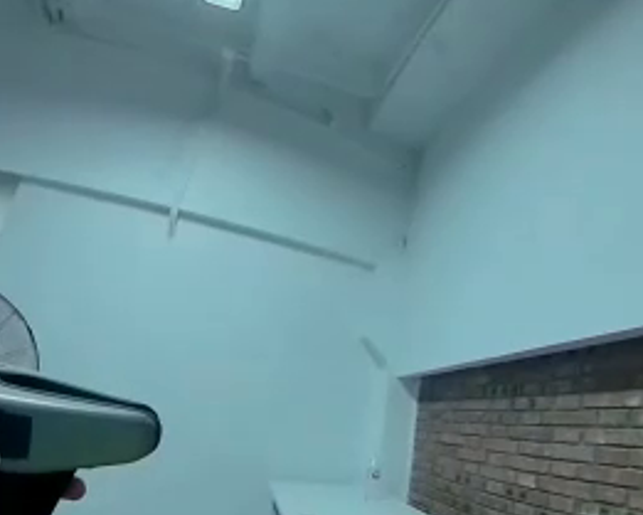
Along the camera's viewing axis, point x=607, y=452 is 0.8 metres out.
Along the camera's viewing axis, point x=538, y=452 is 1.0 metres out.
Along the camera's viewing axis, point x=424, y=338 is 1.8 metres out.
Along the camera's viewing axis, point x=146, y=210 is 2.2 metres out.
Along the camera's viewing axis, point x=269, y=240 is 2.3 metres out.
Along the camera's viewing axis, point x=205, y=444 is 1.8 metres out.
